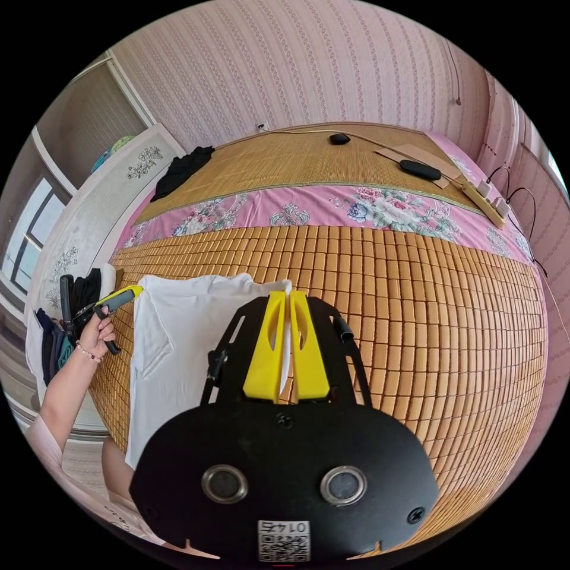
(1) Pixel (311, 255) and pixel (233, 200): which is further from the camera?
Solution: pixel (233, 200)
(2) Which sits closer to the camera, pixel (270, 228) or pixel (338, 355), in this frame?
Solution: pixel (338, 355)
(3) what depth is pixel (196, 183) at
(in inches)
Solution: 28.8
